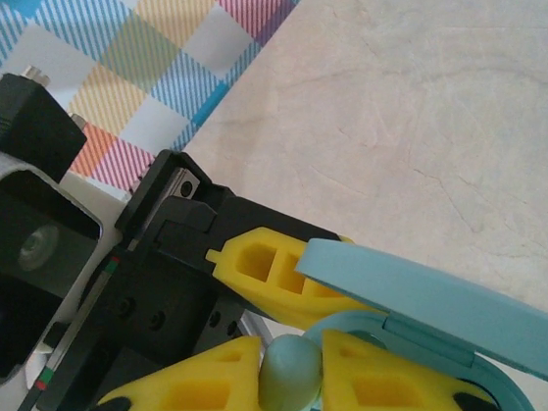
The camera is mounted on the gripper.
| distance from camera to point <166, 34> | 22.5 in |
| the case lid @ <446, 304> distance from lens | 2.5 in |
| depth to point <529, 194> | 12.0 in |
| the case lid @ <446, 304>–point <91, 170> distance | 26.3 in |
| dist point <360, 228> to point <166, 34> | 16.1 in |
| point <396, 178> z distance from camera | 15.1 in |
